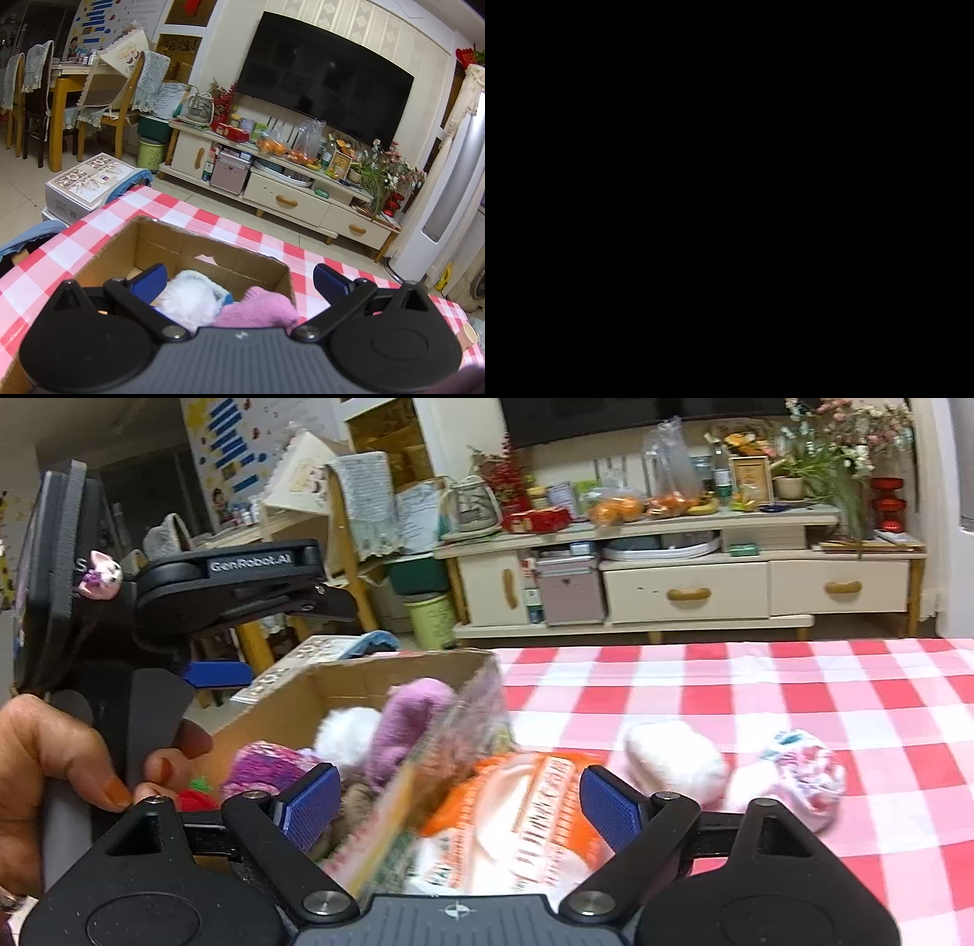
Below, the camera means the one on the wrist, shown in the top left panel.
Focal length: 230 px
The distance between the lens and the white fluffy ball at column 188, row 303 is 8.2 in.
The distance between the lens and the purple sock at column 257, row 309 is 7.6 in.
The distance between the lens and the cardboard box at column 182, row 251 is 11.4 in.
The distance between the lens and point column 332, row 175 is 53.0 in.
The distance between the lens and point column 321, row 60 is 47.2 in.
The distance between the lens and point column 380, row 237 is 54.0 in.
